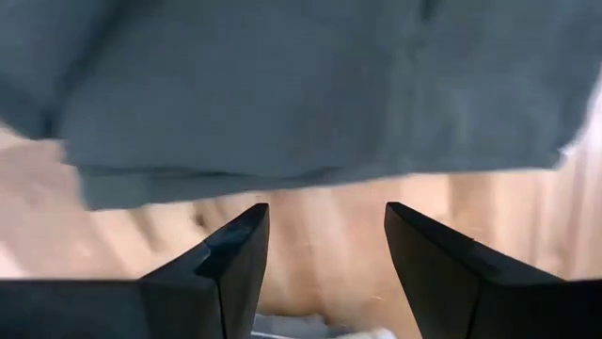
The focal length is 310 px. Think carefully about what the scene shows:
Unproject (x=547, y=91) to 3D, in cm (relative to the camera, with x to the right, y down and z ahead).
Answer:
(17.5, -5.6, 21.6)

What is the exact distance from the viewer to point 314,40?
0.160 meters

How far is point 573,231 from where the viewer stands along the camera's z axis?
286mm

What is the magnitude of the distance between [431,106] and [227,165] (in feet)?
0.423

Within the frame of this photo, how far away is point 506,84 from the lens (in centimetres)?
20.3

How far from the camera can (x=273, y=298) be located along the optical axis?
21.1 cm

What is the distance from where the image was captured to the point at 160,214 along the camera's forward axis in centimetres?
17.0

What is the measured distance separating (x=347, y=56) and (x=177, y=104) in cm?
9.3

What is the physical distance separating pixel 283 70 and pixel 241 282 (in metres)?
0.115

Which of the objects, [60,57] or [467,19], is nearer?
[60,57]

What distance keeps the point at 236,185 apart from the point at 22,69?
0.345 feet

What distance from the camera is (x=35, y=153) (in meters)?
0.144

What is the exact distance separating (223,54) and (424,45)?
0.115 m

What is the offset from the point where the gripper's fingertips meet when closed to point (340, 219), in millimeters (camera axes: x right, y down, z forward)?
(16, 14, 97)

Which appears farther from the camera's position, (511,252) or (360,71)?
(511,252)

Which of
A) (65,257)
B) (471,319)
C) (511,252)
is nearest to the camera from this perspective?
(471,319)

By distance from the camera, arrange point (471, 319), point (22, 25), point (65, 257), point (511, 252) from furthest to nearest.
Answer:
point (511, 252), point (65, 257), point (22, 25), point (471, 319)

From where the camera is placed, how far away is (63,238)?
0.159m

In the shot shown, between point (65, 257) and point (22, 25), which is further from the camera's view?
point (65, 257)

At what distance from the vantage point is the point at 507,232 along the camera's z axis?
26.0 cm

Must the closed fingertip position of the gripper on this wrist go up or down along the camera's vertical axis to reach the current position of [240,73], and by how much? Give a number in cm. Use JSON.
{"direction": "up", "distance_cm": 6.7}

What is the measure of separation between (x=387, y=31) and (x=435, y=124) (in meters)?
0.067

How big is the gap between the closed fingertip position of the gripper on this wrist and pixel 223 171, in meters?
0.080

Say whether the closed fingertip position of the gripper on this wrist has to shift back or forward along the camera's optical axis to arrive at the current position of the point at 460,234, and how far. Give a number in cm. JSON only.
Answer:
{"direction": "back", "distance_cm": 2.5}

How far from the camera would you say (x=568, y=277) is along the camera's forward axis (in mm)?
308

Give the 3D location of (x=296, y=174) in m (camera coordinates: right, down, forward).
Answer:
(-0.002, 0.002, 0.178)

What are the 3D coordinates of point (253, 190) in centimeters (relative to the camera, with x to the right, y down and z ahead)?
(-2.7, 1.1, 17.7)
